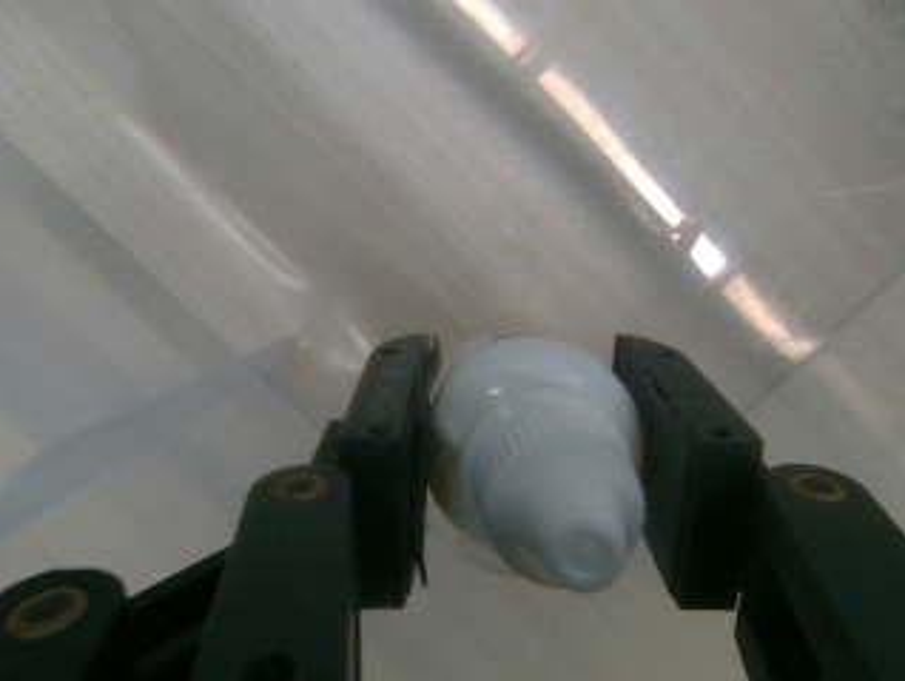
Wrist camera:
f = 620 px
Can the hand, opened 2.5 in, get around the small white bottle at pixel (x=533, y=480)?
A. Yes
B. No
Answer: A. Yes
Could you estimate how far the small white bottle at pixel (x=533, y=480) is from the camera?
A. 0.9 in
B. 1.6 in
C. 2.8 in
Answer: C. 2.8 in
